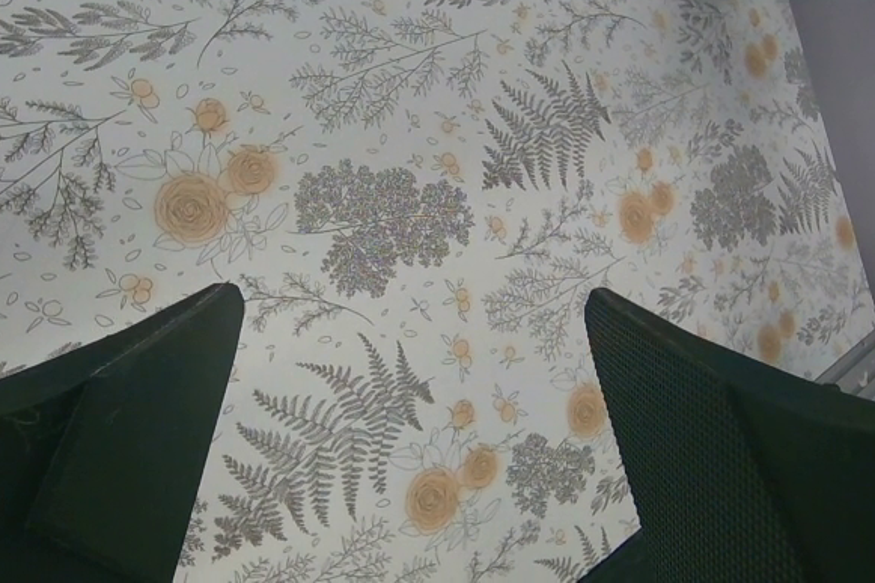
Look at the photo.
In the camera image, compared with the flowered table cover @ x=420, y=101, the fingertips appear lower.
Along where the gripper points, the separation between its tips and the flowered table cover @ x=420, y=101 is 252 millimeters.
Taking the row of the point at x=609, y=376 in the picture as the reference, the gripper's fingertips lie above it.
